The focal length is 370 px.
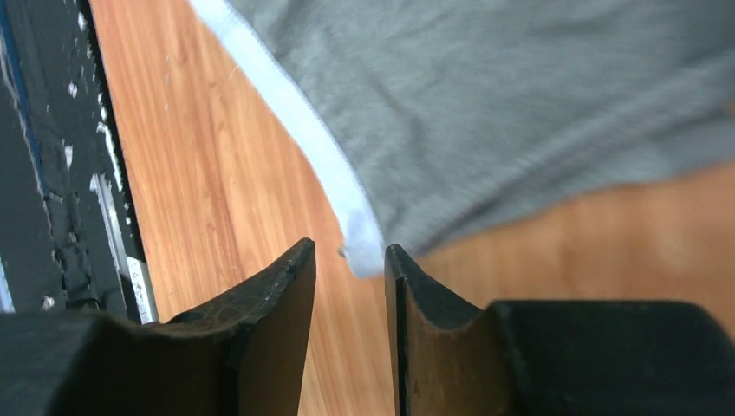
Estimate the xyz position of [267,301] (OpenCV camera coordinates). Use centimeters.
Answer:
(-2.3, 2.3, 8.9)

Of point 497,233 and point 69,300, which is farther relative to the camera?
point 69,300

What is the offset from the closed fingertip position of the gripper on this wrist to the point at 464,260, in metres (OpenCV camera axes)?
(0.058, 0.010, 0.045)

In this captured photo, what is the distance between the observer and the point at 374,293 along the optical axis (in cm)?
20.8

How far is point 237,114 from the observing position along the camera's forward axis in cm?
21.5

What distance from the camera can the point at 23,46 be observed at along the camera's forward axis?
0.800 feet

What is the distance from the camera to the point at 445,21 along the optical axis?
0.586 ft

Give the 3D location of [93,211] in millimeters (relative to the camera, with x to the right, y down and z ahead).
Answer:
(-182, 3, 248)

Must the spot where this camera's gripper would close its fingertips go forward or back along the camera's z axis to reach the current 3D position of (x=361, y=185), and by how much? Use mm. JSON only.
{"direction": "forward", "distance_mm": 47}

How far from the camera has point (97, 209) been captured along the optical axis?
24.7 cm

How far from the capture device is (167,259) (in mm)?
238

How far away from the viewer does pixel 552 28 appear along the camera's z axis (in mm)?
168

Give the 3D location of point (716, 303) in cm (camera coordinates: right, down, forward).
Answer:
(16.2, 4.5, 16.9)

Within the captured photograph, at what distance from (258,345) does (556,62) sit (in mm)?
170

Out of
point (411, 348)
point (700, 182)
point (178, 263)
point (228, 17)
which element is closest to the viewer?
point (411, 348)

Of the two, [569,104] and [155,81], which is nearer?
[569,104]

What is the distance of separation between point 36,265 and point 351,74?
0.261 metres

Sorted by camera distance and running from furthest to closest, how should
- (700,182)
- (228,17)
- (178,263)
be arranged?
(178,263) > (228,17) > (700,182)

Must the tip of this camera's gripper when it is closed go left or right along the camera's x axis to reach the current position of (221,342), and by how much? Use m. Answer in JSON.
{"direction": "left", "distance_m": 0.016}

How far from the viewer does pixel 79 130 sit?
0.798 ft

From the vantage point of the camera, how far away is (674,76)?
0.162 meters

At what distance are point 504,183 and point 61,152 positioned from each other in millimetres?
281

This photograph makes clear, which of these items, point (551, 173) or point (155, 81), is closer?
point (551, 173)

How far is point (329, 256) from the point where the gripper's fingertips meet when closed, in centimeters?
6.4

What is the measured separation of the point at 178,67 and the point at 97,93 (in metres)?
0.064

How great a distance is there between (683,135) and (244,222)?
8.87 inches

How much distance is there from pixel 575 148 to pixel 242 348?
16.7cm
